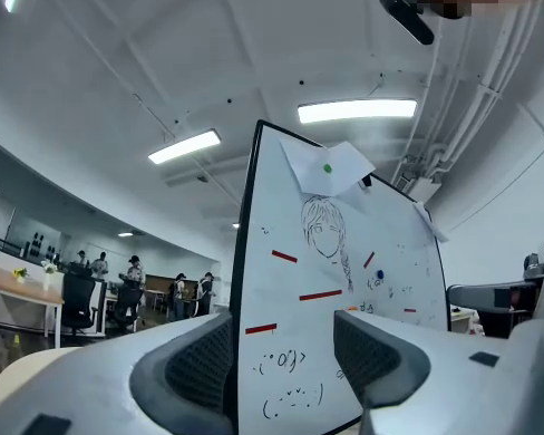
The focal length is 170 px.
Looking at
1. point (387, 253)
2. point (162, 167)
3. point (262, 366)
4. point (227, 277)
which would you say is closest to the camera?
point (262, 366)

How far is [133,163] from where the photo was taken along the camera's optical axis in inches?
119.16

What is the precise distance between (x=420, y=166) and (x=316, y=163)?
2.93 metres

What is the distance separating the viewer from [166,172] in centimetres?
348.7

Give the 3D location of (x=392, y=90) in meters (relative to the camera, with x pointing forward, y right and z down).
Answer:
(1.681, 1.583, -1.758)

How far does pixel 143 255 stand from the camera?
4183 mm

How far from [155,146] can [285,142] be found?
11.158 feet

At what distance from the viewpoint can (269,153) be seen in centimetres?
47.0

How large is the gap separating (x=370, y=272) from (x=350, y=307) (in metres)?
0.14

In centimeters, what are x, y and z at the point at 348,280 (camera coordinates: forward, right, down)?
(40.3, 20.3, 16.7)

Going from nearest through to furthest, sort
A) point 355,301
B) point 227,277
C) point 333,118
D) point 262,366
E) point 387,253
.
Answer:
point 262,366
point 355,301
point 387,253
point 333,118
point 227,277

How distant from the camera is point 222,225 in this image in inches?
203.31

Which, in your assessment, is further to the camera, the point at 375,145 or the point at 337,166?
the point at 375,145

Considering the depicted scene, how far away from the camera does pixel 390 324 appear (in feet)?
0.19

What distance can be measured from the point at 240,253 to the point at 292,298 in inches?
5.71

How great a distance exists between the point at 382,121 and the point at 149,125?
372.0 cm

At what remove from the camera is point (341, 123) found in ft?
7.51

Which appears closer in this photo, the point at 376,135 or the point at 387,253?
the point at 387,253

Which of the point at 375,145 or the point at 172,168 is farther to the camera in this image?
the point at 172,168

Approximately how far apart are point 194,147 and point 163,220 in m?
2.82

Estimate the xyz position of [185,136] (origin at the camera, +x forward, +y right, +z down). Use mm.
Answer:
(2742, -1546, -1460)

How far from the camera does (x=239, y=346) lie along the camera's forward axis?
9.90 inches

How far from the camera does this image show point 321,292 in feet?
1.18
